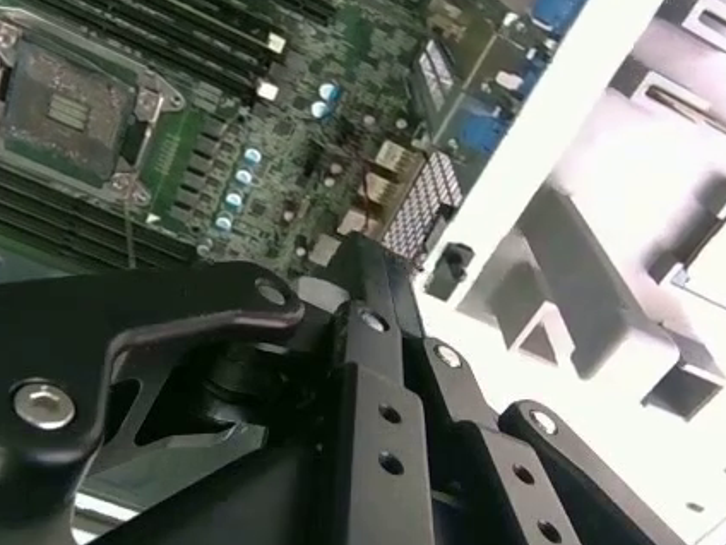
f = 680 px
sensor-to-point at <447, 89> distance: 244 millimetres.
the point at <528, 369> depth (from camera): 438 millimetres.
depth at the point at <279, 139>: 344 millimetres.
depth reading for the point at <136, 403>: 92 millimetres.
